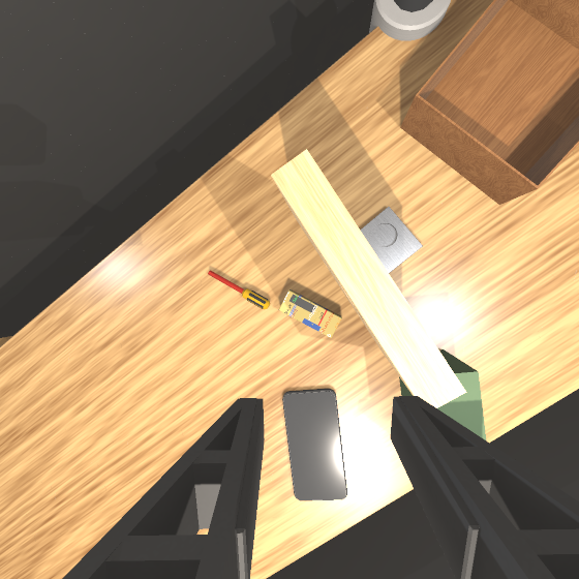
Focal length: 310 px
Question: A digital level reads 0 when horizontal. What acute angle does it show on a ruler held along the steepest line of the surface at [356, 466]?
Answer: 0°

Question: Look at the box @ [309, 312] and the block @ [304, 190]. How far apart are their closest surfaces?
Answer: 0.7 inches

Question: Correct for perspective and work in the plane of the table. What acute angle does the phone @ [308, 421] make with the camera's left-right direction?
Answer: 83°

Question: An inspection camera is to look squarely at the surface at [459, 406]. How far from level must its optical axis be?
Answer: 90°

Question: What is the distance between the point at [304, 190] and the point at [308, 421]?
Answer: 12.4 inches

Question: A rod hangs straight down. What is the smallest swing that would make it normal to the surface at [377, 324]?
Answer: 0°

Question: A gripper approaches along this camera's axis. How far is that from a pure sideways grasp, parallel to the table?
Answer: 82°

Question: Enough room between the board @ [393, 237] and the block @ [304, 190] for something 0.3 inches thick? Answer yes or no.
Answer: Yes

